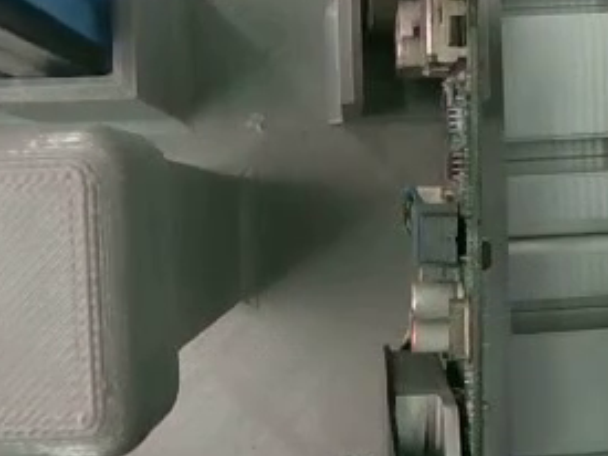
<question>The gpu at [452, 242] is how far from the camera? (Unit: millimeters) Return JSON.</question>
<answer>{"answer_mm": 145}</answer>
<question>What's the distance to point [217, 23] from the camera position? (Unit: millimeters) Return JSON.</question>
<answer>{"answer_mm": 215}</answer>
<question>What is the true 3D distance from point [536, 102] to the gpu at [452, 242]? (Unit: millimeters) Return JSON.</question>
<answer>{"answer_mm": 84}</answer>
